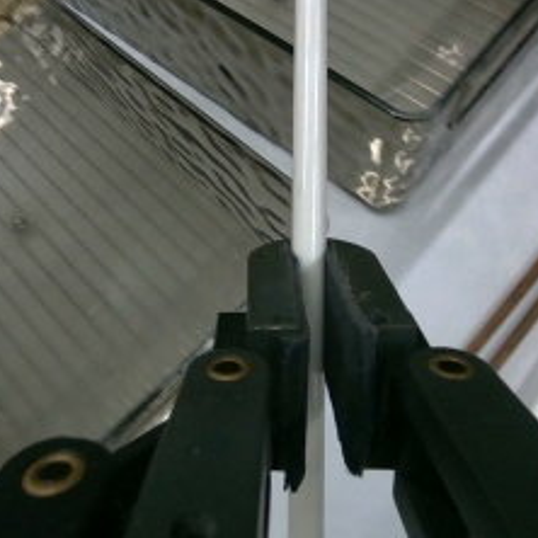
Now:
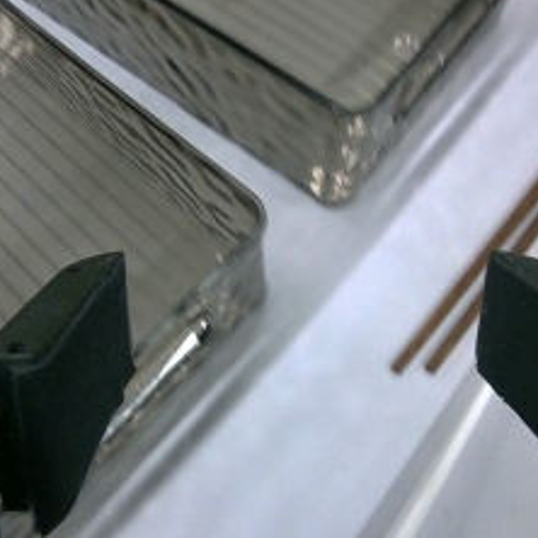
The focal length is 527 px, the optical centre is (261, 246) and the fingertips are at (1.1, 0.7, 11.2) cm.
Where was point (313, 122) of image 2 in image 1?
[370, 128]
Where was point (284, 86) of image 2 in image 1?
[343, 92]
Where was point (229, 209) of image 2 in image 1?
[285, 213]
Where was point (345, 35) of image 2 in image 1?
[393, 41]
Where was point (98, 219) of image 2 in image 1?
[148, 223]
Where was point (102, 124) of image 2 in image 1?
[155, 129]
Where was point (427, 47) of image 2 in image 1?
[486, 54]
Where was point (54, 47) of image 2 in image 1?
[114, 53]
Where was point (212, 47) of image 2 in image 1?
[268, 54]
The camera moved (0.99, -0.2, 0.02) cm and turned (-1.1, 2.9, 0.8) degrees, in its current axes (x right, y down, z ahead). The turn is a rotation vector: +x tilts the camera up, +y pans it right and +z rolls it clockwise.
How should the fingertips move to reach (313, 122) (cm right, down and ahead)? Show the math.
Match in image 1: (370, 128)
Lens distortion: small
Corrected for the turn = (370, 128) rotated by (1.1, -2.9, -0.8) degrees = (341, 117)
Disparity in x = 341 − 313 = 28 px
Pixels from centre = 341 − 261 = 80 px
Depth = (focal length × move right − pixels from centre × move ahead) ÷ disparity = (527 × 0.99 − 80 × 0.02) ÷ 28 = (521.73 − 1.6) ÷ 28 = 520.13 ÷ 28 = 18.6 cm
Right of the camera = (x − centre x) × depth ÷ focal length = (313 − 261) × 18.6 ÷ 527 = 1.8 cm
Down from the camera = (y − centre y) × depth ÷ focal length = (122 − 246) × 18.6 ÷ 527 = -4.4 cm
Offset = (right, down, depth) − fingertips = (1.8, -4.4, 18.6) − (1.1, 0.7, 11.2) = (0.7, -5.1, 7.4) cm
Would the fingertips close on that exact spot? no
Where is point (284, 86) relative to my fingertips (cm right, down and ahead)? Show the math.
Match in image 1: (343, 92)
Lens distortion: small
Corrected for the turn = (343, 92) rotated by (1.1, -2.9, -0.8) degrees = (314, 81)
Disparity in x = 314 − 284 = 30 px
Pixels from centre = 314 − 261 = 53 px
Depth = (focal length × move right − pixels from centre × move ahead) ÷ disparity = (527 × 0.99 − 53 × 0.02) ÷ 30 = (521.73 − 1.06) ÷ 30 = 520.67 ÷ 30 = 17.4 cm
Right of the camera = (x − centre x) × depth ÷ focal length = (284 − 261) × 17.4 ÷ 527 = 0.8 cm
Down from the camera = (y − centre y) × depth ÷ focal length = (86 − 246) × 17.4 ÷ 527 = -5.3 cm
Offset = (right, down, depth) − fingertips = (0.8, -5.3, 17.4) − (1.1, 0.7, 11.2) = (-0.3, -6.0, 6.2) cm
Would the fingertips close on that exact spot? no
